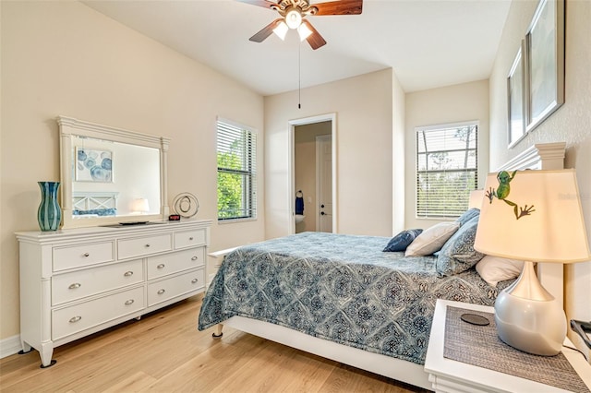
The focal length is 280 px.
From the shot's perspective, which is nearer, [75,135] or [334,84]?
[75,135]

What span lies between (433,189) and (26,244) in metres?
5.02

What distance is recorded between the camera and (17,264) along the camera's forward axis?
2170 millimetres

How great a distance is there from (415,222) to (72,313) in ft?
15.1

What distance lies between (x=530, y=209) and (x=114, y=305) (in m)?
2.87

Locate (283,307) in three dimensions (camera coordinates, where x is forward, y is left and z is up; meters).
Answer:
(1.98, 0.08, -0.78)

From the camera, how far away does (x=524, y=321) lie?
36.7 inches

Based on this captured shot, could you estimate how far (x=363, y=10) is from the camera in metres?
2.65

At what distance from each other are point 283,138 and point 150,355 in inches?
137

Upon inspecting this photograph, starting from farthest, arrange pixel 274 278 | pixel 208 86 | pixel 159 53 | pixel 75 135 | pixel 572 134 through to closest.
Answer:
pixel 208 86
pixel 159 53
pixel 75 135
pixel 274 278
pixel 572 134

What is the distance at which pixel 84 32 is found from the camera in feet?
8.43

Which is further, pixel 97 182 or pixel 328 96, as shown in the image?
pixel 328 96

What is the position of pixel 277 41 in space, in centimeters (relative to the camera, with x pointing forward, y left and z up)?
(320, 20, 177)

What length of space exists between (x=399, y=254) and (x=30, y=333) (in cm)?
277

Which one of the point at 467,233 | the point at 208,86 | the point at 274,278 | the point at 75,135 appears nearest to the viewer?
the point at 467,233

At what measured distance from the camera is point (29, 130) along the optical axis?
223 cm

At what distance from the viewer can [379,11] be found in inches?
105

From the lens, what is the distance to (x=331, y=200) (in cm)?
575

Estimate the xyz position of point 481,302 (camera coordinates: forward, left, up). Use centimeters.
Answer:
(140, -93, -53)

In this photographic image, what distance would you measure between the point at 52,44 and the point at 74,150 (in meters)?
0.89

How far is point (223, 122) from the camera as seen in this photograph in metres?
4.07

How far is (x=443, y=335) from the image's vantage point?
3.52 ft

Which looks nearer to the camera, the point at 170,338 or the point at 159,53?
the point at 170,338
